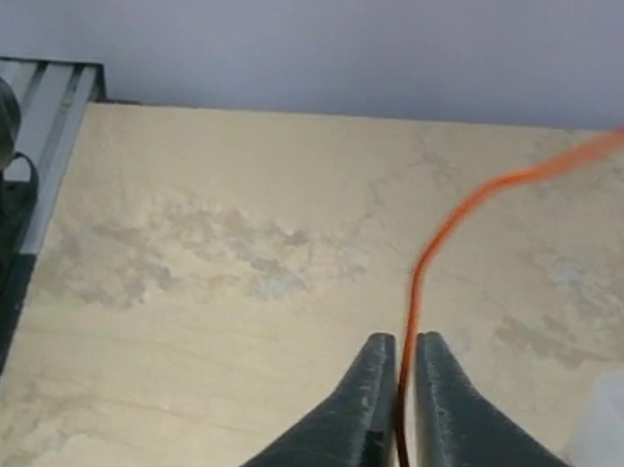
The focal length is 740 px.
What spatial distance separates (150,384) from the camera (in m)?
0.41

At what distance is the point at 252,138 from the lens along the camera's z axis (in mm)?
631

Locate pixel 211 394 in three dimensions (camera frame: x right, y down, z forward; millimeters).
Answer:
(-53, 88, 410)

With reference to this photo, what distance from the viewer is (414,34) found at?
0.69 metres

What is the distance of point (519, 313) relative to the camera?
47.9 cm

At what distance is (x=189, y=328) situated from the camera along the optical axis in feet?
1.48

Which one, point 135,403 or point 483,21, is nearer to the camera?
point 135,403

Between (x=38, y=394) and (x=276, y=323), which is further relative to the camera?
(x=276, y=323)

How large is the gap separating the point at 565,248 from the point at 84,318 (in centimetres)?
33.9

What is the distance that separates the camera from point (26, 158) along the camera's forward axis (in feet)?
1.85

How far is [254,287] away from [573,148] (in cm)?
35.5

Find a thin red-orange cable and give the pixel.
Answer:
(475, 199)

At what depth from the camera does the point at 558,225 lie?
0.57m

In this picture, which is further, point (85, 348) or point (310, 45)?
point (310, 45)

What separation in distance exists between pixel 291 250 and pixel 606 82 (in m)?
0.41

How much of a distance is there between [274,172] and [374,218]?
0.09 meters

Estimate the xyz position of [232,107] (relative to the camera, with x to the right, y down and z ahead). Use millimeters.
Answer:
(-73, -119, 727)

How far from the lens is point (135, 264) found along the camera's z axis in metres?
0.49
